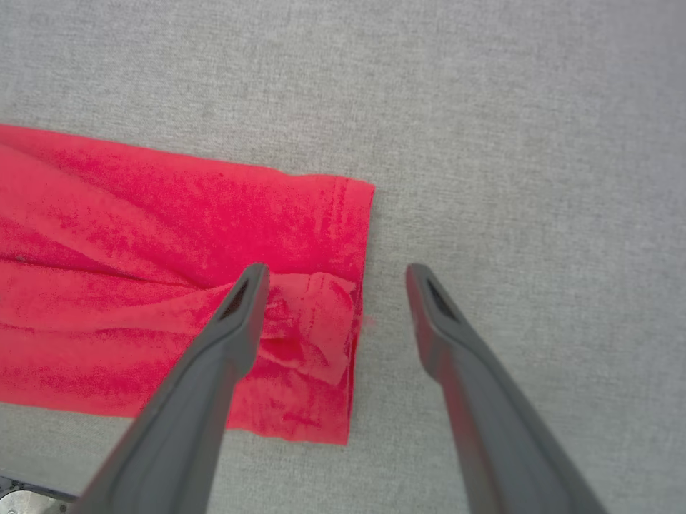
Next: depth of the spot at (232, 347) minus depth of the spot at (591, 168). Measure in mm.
-91
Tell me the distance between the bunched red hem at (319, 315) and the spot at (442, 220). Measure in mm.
73
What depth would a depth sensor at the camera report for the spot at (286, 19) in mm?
174
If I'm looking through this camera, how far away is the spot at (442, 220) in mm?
167
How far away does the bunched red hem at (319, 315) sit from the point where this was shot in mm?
149
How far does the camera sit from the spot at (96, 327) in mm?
153
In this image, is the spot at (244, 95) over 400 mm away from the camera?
no
